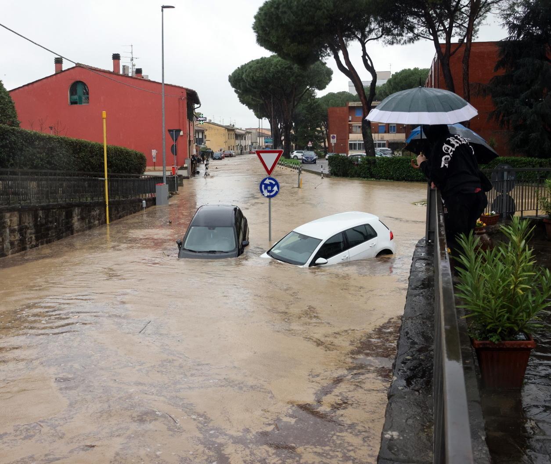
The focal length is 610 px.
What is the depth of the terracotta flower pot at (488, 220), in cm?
1082.0
